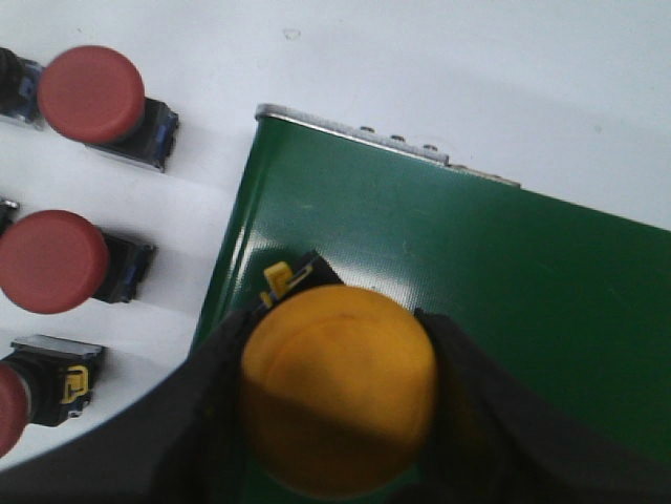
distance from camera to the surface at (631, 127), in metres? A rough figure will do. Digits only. 0.30
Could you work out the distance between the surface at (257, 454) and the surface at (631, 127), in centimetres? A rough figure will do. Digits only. 29
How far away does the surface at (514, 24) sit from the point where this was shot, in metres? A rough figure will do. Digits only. 0.30
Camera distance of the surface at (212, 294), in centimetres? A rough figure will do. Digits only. 20
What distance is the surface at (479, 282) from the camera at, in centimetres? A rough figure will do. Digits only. 21
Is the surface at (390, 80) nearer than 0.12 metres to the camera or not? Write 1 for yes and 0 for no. 0
